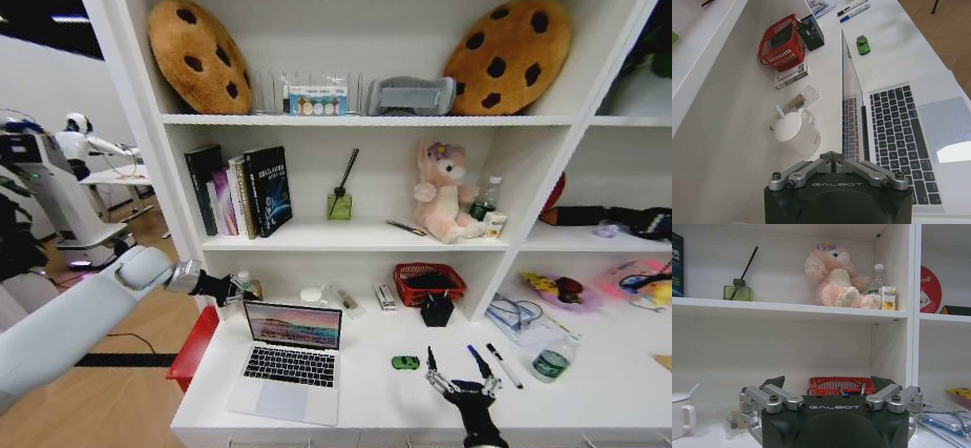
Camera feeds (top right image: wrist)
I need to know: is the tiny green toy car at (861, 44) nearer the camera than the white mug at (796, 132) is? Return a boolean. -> False
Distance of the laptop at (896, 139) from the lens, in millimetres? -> ~391 mm.
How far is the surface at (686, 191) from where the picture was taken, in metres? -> ~0.367 m.
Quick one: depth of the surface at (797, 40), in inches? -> ~28.7 in.
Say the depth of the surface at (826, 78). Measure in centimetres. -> ~63.7 cm.
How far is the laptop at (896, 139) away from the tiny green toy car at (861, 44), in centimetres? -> ~37.9 cm.
